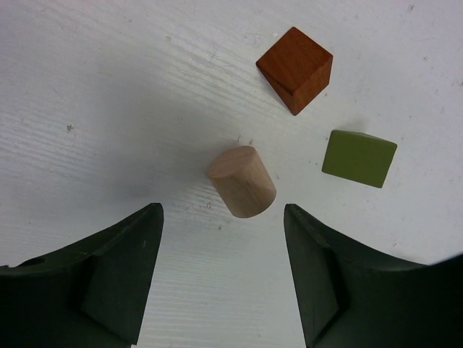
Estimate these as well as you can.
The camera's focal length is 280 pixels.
1. From the wrist camera's view, which side of the green block at x=359, y=157 faces toward the gripper: right or left?
left
2. An arrow drawn on the photo from the tan cylinder at x=239, y=175 to the green block at x=359, y=157 points which way horizontally, left or right?
right
